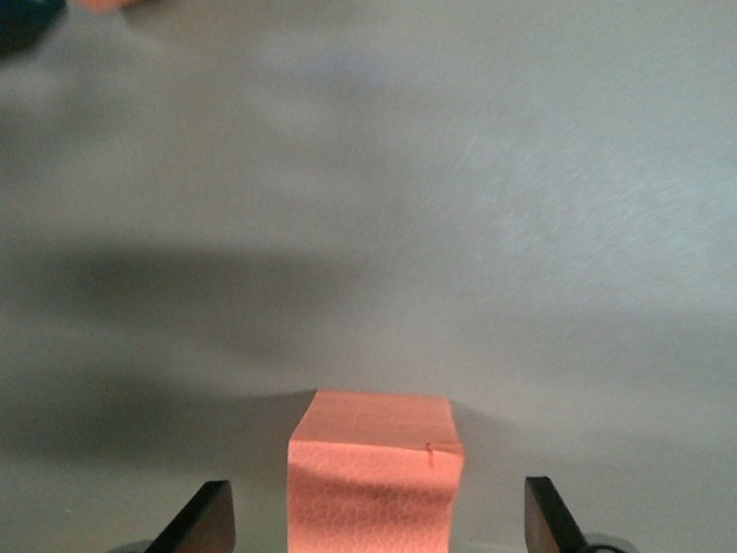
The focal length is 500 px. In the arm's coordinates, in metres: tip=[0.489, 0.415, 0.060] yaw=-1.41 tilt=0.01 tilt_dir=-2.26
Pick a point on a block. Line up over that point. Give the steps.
Block: at (374, 458)
Spot straight below the gripper: (380, 485)
Error right in the image ≈ -0.002 m
Error up in the image ≈ 0.009 m
Image right, in the arm's axes = (cos(yaw), sin(yaw)) = (cos(-1.41), sin(-1.41)) = (0.160, -0.987)
Image up, in the arm's axes = (-sin(yaw), cos(yaw)) = (0.987, 0.160)
Move = error right * image right + error up * image up = -0.002 * (0.160, -0.987) + 0.009 * (0.987, 0.160) = (0.009, 0.003) m
Target = tip + move = (0.489, 0.415) + (0.009, 0.003) = (0.498, 0.418) m
Length of the move = sqrt(0.009^2 + 0.003^2) = 0.009 m
Lined up to begin with (within 0.02 m)? 0.009 < 0.02, so yes
